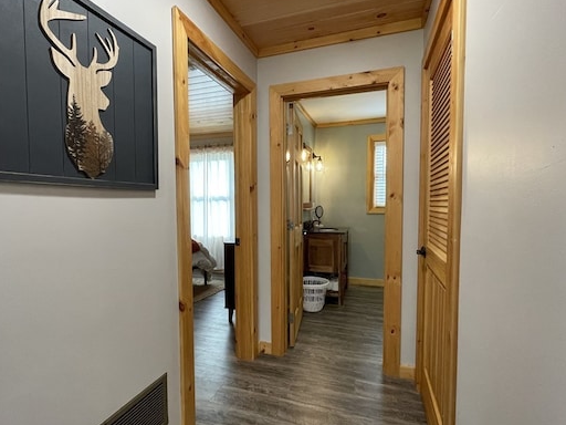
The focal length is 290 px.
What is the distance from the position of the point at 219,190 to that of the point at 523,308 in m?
4.90

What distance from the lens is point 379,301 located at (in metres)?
3.62

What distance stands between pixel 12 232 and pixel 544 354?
1.25m

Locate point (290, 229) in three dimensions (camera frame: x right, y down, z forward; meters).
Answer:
(0.06, 0.15, 2.45)

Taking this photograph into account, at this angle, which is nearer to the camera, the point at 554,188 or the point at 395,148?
the point at 554,188

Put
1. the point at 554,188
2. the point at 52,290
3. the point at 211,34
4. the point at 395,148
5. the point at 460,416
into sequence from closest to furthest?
the point at 554,188, the point at 52,290, the point at 460,416, the point at 211,34, the point at 395,148

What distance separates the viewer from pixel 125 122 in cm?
110

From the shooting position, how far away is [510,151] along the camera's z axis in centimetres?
70

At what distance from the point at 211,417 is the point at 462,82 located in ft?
6.77

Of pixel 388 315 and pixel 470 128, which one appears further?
pixel 388 315

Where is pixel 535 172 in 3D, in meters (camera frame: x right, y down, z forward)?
(0.49, -0.08, 0.57)

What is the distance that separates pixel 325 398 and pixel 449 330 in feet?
3.44

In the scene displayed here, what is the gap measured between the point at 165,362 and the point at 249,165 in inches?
54.6

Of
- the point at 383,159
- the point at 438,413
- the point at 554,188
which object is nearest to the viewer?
the point at 554,188

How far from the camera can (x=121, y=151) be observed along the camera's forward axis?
1.08m

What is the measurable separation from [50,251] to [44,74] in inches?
20.6

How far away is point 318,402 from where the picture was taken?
1779 mm

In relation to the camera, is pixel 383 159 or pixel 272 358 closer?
pixel 272 358

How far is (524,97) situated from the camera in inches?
24.5

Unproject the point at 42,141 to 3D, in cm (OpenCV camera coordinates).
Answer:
(-70, -21, 82)

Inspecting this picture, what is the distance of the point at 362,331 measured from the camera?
276 cm

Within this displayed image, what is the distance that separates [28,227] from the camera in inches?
31.3

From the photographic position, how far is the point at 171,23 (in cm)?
135
